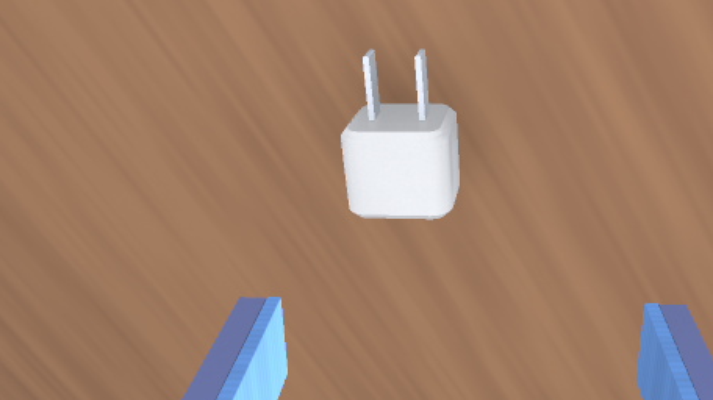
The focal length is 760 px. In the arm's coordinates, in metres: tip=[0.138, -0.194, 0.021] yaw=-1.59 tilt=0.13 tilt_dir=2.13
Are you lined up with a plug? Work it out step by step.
Plug: at (401, 153)
Going straight down, the gripper lands at: (503, 133)
Offset right in the picture ≈ -0.023 m
Offset up in the picture ≈ 0.003 m
Picture right, in the arm's axes = (cos(yaw), sin(yaw)) = (cos(-1.59), sin(-1.59)) = (-0.019, -1.000)
Picture up, in the arm's axes = (-sin(yaw), cos(yaw)) = (1.000, -0.019)
Move = offset right × picture right + offset up × picture up = -0.023 × (-0.019, -1.000) + 0.003 × (1.000, -0.019) = (0.003, 0.023) m
New position = tip + move = (0.138, -0.194) + (0.003, 0.023) = (0.141, -0.171) m
Length of the move = √(0.003² + 0.023²) = 0.023 m
Lined up (within 0.02 m)? 0.023 ≥ 0.02, so no
